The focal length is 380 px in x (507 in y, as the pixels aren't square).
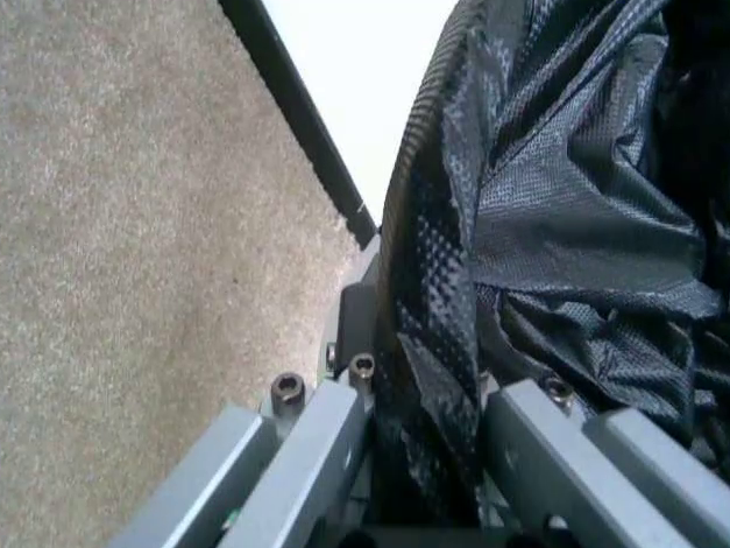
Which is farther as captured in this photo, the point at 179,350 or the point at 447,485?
the point at 179,350

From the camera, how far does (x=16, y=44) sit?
0.286 m

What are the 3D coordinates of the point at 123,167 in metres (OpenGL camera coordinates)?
(-0.227, 0.075, -0.350)

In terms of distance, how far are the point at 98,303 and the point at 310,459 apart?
346 millimetres

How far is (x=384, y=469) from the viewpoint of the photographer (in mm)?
88

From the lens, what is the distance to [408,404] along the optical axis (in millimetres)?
85

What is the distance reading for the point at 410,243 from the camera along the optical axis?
9.0 cm

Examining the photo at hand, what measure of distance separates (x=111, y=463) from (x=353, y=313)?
0.337 metres

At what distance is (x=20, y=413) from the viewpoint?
284 mm

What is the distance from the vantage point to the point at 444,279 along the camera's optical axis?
0.088 metres

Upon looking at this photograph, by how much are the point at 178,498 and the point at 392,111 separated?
0.460 m

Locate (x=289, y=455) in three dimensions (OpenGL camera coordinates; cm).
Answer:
(-1.4, -2.6, -7.1)

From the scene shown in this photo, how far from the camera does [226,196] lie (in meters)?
0.447

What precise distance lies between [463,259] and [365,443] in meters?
0.041

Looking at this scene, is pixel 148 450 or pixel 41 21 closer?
pixel 41 21

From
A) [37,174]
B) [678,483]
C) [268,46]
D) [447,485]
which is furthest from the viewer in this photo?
[268,46]

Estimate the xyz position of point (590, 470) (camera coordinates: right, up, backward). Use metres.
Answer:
(0.040, -0.026, -0.066)

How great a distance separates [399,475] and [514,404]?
0.028m

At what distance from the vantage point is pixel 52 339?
0.991ft

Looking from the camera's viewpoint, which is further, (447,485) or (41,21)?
(41,21)

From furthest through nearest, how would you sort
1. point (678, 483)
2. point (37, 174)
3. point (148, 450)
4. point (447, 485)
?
point (148, 450), point (37, 174), point (447, 485), point (678, 483)

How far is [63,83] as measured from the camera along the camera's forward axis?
0.311 metres

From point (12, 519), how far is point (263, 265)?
294 millimetres
